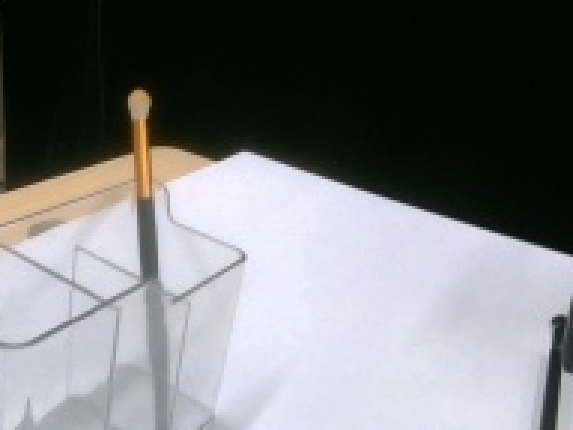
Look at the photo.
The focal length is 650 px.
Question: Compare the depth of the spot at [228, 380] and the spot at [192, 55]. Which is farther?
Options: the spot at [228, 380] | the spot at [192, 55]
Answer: the spot at [192, 55]

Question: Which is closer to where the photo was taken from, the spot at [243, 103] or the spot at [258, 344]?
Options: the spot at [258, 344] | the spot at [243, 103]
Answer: the spot at [258, 344]

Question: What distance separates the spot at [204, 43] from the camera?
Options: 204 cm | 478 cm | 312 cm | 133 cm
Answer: 133 cm

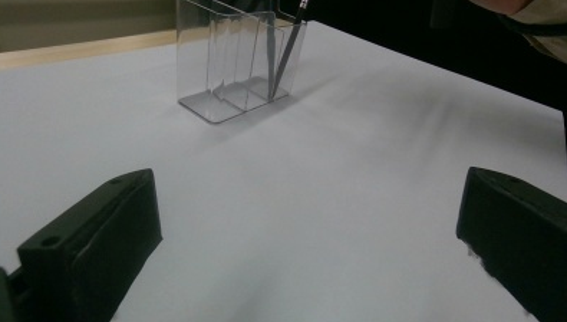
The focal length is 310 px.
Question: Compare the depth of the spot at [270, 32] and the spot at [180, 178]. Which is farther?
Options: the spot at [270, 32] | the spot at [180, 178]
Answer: the spot at [270, 32]

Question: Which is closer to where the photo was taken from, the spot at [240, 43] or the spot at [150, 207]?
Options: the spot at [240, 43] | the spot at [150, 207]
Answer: the spot at [150, 207]

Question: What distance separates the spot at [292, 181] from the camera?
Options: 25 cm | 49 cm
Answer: 25 cm

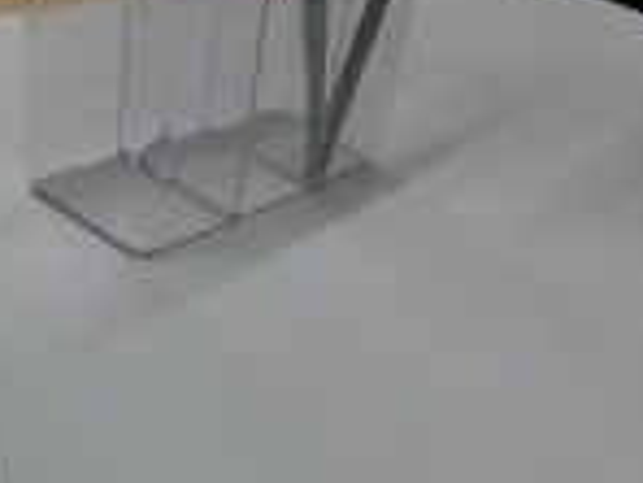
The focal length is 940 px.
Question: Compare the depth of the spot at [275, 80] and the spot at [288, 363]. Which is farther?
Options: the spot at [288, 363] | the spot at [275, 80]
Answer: the spot at [275, 80]

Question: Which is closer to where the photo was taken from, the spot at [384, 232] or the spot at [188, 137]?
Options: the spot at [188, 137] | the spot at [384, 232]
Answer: the spot at [188, 137]

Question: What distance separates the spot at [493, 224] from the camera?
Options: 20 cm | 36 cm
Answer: 36 cm

